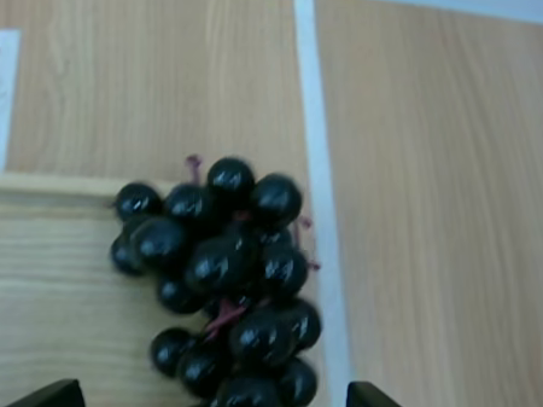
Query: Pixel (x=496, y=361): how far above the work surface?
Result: About 0 mm.
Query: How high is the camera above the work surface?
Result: About 223 mm.
